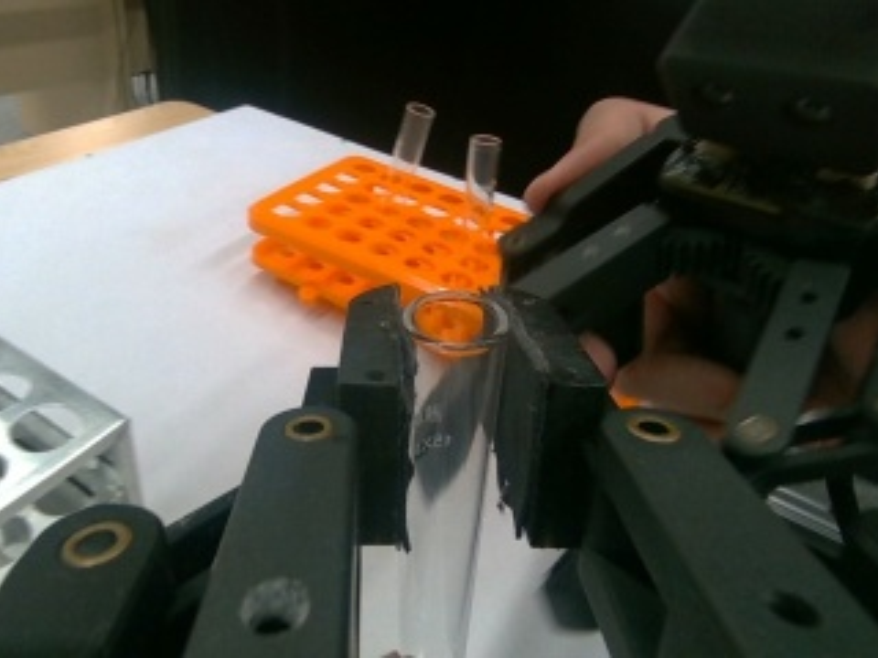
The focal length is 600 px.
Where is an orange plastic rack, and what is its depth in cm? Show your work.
Position in the image: (366, 226)
Edge pixels: (257, 244), (513, 211)
Size in pixels = sqrt((513 - 257)**2 + (244 - 211)**2) = 258 px
Actual size ~ 16.6 cm
Distance from the camera = focal length * actual size / size in pixels = 600 * 16.6 / 258 = 38.6 cm
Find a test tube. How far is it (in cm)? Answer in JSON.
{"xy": [454, 322], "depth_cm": 10.0}
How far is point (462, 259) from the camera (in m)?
0.336
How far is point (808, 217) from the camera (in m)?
0.124
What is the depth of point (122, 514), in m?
0.063
